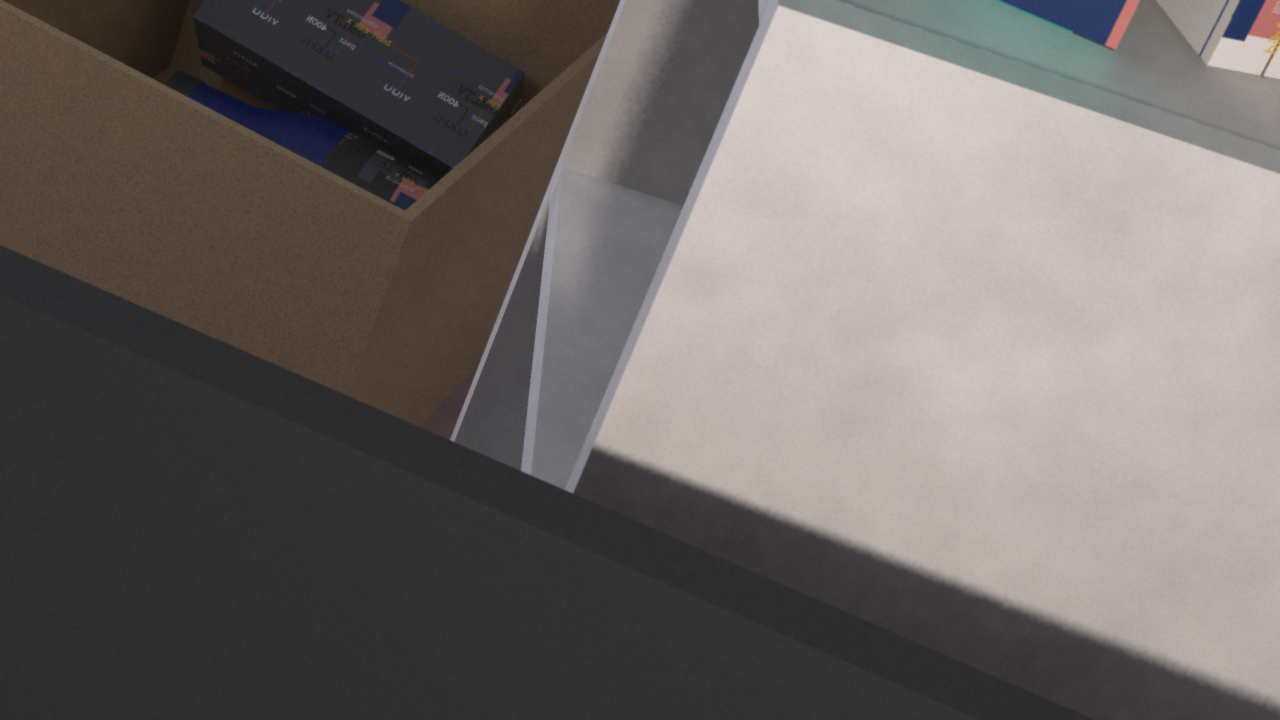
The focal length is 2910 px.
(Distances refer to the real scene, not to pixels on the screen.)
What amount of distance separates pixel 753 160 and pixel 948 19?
2.45 inches

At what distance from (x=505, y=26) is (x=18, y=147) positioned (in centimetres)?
41.0

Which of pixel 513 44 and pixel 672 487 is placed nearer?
pixel 672 487

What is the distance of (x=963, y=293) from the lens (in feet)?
2.479

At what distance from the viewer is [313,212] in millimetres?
1422

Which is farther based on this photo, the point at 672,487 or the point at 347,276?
the point at 347,276

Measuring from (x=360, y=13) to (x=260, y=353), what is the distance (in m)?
0.379

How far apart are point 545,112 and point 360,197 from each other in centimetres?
18.6

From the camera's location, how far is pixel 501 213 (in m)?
1.587

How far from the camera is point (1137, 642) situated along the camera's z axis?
32.11 inches

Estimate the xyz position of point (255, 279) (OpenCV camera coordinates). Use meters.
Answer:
(-0.192, -0.040, 1.450)

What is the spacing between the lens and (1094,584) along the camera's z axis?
0.805 meters

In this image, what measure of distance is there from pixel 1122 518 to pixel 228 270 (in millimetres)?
747

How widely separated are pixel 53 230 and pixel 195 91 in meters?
0.323

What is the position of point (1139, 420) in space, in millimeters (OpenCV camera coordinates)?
(133, 16, 775)

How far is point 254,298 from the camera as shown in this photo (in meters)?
1.455

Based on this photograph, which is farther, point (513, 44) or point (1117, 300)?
point (513, 44)

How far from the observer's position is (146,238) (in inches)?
57.61

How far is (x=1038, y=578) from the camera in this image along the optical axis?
2.639ft

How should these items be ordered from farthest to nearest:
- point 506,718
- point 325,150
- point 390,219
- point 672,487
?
point 325,150, point 390,219, point 672,487, point 506,718

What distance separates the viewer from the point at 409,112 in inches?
69.38

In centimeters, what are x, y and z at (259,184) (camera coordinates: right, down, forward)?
(-18.7, -8.6, 142.6)

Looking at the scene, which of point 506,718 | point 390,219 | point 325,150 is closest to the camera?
point 506,718
